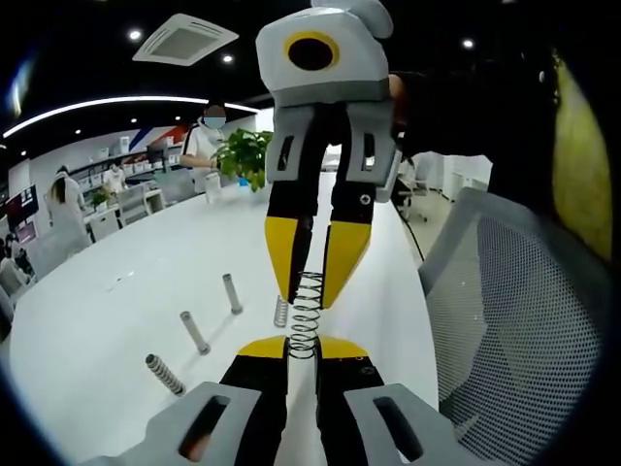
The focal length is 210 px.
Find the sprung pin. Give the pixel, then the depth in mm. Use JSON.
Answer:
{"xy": [165, 374], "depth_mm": 121}

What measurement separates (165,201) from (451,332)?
9.833ft

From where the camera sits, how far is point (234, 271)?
35.4 centimetres

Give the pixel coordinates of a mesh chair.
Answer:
(515, 320)

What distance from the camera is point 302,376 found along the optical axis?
0.17 meters

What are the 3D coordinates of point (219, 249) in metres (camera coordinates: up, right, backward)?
(-0.019, -0.200, -0.447)

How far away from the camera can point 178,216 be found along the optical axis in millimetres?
777

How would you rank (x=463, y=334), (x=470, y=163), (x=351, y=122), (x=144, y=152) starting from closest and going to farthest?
(x=351, y=122) < (x=463, y=334) < (x=470, y=163) < (x=144, y=152)

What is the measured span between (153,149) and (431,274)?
169.10 inches

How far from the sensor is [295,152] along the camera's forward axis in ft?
0.39

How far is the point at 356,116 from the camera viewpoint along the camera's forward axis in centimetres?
10.7

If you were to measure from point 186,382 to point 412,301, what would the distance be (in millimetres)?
298

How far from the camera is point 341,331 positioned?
0.719 ft

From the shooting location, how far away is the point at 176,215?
805 millimetres

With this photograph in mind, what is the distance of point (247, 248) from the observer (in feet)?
1.45

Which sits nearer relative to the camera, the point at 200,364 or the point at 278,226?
the point at 278,226

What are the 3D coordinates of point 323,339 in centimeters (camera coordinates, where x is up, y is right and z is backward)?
(-5.0, 0.9, -9.6)

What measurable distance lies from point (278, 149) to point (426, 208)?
154.00 inches

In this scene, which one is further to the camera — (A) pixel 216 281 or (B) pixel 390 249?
(B) pixel 390 249
